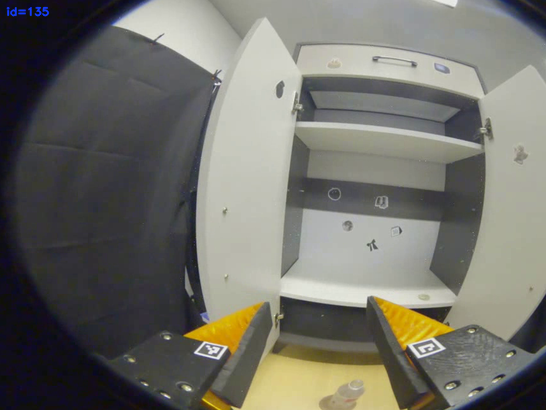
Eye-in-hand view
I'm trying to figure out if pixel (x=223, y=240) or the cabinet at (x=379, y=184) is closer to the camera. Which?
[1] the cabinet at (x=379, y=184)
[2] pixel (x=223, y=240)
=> 2
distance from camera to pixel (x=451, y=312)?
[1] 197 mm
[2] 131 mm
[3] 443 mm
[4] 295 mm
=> 4
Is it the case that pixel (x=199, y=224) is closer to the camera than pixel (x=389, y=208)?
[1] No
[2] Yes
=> 2
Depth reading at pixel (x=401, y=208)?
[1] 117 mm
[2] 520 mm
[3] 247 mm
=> 2
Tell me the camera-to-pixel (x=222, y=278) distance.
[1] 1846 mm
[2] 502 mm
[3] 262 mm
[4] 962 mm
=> 3
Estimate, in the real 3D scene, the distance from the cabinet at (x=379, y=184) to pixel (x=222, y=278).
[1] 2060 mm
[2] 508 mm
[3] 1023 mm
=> 2
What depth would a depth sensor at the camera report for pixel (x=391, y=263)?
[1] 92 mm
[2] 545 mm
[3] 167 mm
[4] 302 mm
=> 2
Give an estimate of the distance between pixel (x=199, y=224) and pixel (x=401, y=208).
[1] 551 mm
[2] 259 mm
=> 1
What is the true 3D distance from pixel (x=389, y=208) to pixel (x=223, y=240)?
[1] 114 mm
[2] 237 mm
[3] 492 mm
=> 3
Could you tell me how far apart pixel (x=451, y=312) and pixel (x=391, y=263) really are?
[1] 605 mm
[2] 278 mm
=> 2
